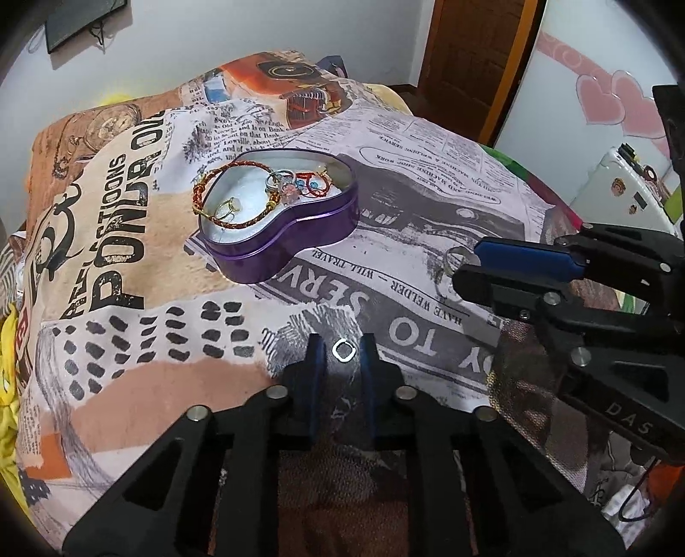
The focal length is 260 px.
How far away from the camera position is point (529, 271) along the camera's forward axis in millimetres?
106

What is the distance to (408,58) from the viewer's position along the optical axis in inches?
59.02

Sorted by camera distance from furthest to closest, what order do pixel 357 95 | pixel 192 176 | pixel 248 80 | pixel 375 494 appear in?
pixel 248 80, pixel 357 95, pixel 192 176, pixel 375 494

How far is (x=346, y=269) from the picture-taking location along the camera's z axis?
14.9cm

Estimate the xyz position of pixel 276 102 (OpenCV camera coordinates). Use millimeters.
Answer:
(-84, -220, 273)

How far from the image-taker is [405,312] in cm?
13.5

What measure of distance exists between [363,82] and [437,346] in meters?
2.005

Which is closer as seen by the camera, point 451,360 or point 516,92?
point 451,360

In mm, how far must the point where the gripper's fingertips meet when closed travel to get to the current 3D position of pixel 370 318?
19

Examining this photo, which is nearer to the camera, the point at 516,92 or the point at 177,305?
the point at 177,305

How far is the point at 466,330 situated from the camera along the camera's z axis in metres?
0.127

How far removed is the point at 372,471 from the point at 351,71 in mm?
1969

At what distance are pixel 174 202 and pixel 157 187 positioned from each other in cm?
2.4

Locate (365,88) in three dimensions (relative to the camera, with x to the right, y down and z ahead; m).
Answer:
(0.040, -0.345, 0.393)

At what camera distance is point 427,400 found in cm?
7.4

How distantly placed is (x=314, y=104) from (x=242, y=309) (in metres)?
0.305

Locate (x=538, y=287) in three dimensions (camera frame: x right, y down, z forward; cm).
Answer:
(7.4, 0.4, 8.0)

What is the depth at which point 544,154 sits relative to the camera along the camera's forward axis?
77.6 centimetres

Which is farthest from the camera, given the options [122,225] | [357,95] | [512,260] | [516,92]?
[516,92]

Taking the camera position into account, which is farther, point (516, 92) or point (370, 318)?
point (516, 92)

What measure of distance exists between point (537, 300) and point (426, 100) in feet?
7.439

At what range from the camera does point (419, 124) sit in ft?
0.899

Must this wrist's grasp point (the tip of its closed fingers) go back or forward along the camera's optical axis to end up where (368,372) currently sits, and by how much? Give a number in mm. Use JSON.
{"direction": "back", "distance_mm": 37}

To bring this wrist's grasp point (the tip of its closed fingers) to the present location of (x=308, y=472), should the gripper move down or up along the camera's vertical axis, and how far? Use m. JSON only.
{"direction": "down", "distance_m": 0.041}

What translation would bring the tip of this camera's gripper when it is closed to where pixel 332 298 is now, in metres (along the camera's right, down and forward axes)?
(-0.005, -0.023, 0.008)

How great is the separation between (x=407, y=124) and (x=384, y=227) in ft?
0.589

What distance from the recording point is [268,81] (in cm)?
45.0
